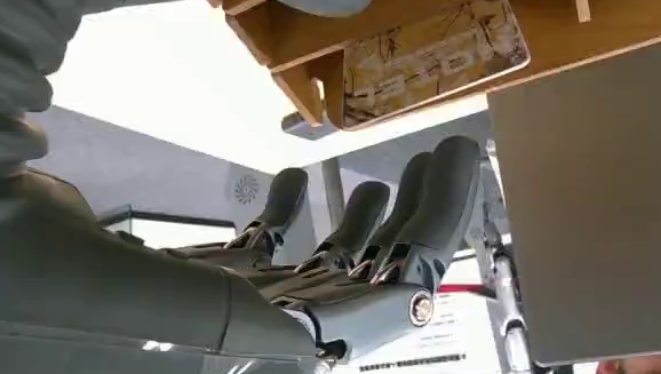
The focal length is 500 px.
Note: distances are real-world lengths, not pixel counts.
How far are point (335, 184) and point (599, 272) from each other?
1881 mm

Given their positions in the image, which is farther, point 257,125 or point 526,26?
point 257,125

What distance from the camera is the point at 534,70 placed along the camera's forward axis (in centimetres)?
15.4

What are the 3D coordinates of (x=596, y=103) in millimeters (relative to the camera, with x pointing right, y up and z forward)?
(161, 51, 282)

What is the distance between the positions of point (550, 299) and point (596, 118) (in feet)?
0.366

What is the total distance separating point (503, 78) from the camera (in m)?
0.158

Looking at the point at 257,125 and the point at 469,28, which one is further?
the point at 257,125

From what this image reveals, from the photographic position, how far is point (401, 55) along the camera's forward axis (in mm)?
148

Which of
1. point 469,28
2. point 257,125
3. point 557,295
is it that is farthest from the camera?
point 257,125

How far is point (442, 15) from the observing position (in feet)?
0.489

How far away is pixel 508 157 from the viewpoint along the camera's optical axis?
0.988 feet

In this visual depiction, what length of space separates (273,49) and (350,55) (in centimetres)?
2.9

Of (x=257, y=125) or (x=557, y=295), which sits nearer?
(x=557, y=295)

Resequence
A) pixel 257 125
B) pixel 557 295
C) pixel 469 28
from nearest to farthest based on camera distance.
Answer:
pixel 469 28 → pixel 557 295 → pixel 257 125

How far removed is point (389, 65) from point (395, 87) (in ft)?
0.035

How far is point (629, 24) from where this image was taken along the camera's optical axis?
0.143 meters

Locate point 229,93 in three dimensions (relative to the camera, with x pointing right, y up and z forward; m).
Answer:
(-0.086, 0.082, 0.440)

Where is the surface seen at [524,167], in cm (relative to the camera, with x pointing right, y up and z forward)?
(11.9, 1.2, 29.3)

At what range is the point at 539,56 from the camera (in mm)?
154

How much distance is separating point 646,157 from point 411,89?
0.194m

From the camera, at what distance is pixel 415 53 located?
144 millimetres

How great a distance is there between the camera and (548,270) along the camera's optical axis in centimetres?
26.3
